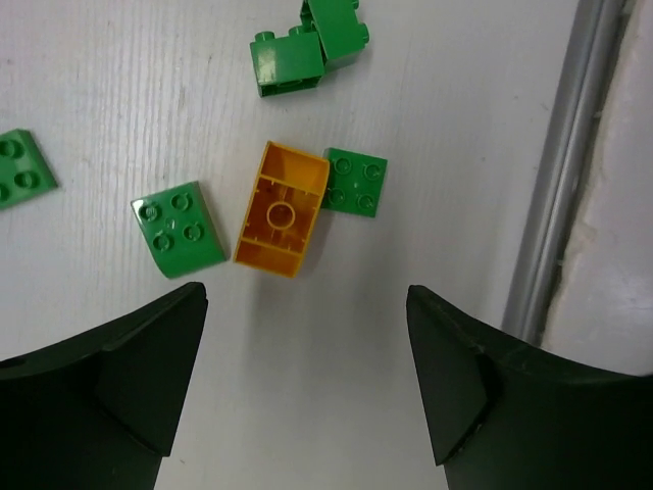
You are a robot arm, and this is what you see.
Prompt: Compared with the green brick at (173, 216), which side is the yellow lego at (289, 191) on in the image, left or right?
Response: right

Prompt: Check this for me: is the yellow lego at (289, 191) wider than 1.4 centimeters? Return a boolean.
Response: true

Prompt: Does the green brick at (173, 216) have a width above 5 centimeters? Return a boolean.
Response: false

